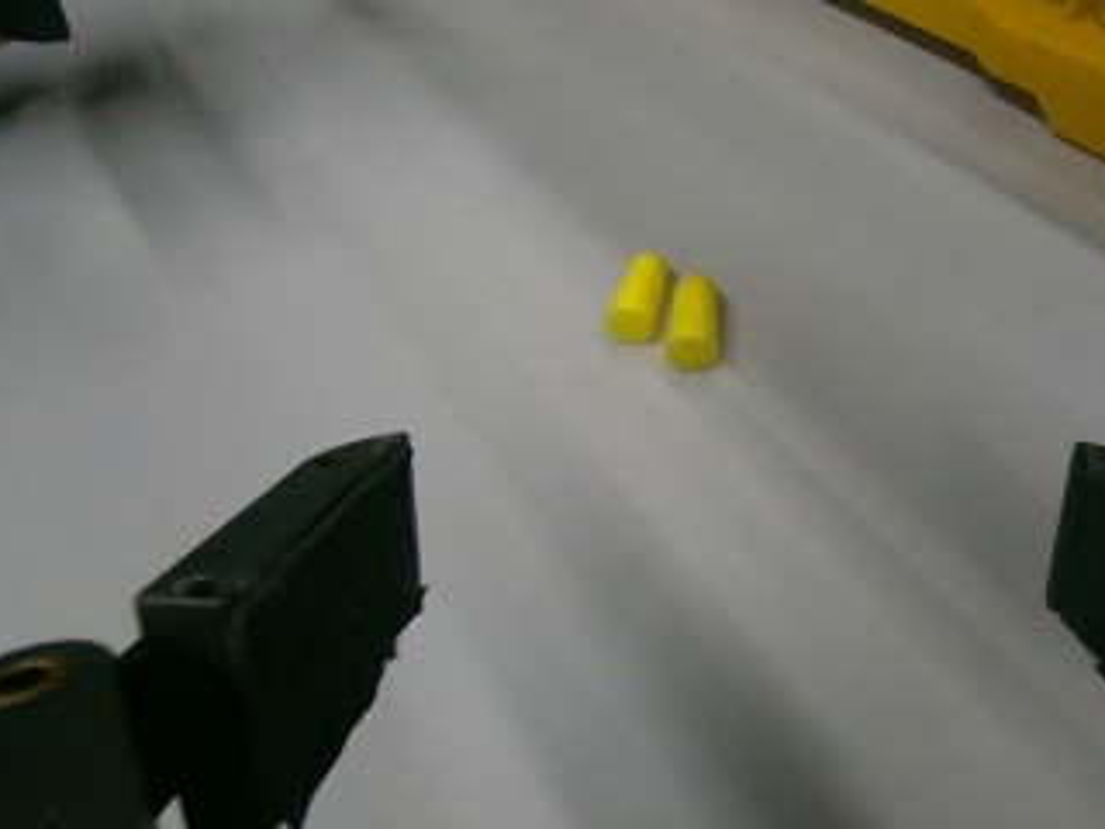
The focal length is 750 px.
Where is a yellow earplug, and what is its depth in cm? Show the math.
Pixel: (637, 302)
Endpoints: (627, 339), (649, 252)
Size in pixels = sqrt((649 - 627)**2 + (339 - 252)**2) = 90 px
Physical size ~ 2.4 cm
Distance = focal length * physical size / size in pixels = 750 * 2.4 / 90 = 20.0 cm
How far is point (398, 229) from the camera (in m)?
0.228
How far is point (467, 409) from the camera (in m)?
0.187
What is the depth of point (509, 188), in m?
0.229
